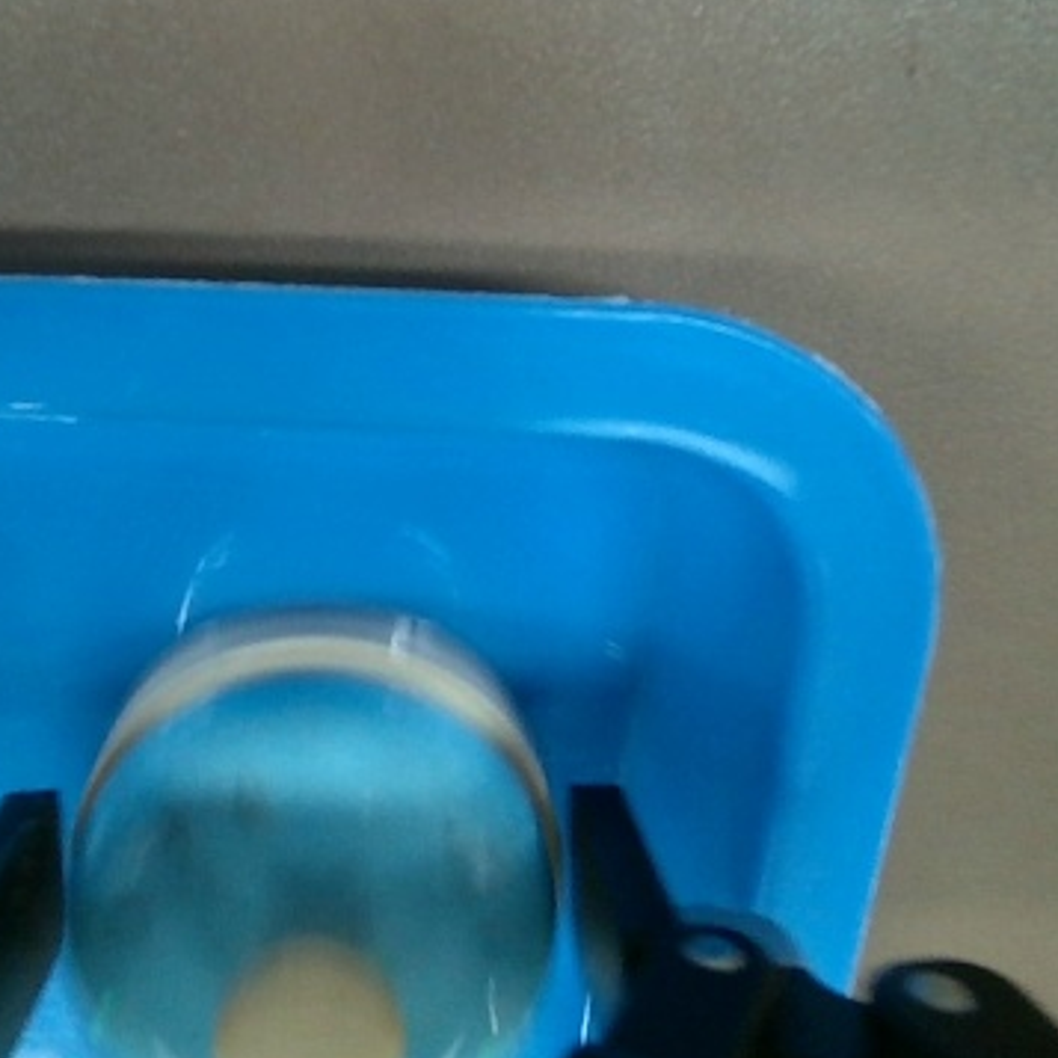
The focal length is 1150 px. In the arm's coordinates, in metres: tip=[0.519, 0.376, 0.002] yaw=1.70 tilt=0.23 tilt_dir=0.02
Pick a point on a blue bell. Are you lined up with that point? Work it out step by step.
Blue bell: pixel (318, 869)
Going straight down, the gripper lands at: (315, 811)
Offset right in the picture: about 0.004 m
Offset up in the picture: about 0.025 m, ignoring height (the point only appears below the landing spot because of the viewpoint)
Picture right, in the arm's axes = (cos(yaw), sin(yaw)) = (cos(1.70), sin(1.70)) = (-0.129, 0.992)
Picture up, in the arm's axes = (-sin(yaw), cos(yaw)) = (-0.992, -0.129)
Move = offset right * picture right + offset up * picture up = 0.004 * (-0.129, 0.992) + 0.025 * (-0.992, -0.129) = (-0.025, 0.001) m
Goal = tip + move = (0.519, 0.376) + (-0.025, 0.001) = (0.494, 0.377) m
Length of the move = sqrt((-0.025)^2 + 0.001^2) = 0.025 m
Lined up (within 0.02 m)? 0.025 >= 0.02, so no
